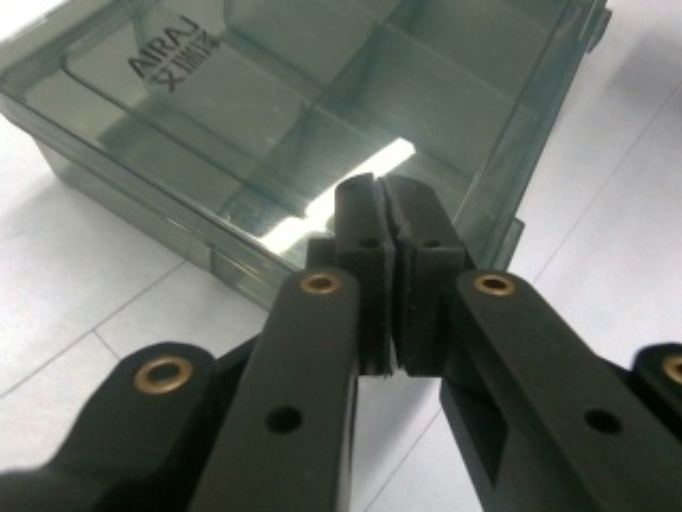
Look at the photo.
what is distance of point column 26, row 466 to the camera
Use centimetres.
11.8
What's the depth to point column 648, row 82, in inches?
10.1
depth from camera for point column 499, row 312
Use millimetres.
72
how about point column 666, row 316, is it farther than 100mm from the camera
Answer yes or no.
yes
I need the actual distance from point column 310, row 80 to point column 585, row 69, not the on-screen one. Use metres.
0.154
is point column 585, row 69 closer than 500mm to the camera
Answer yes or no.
yes
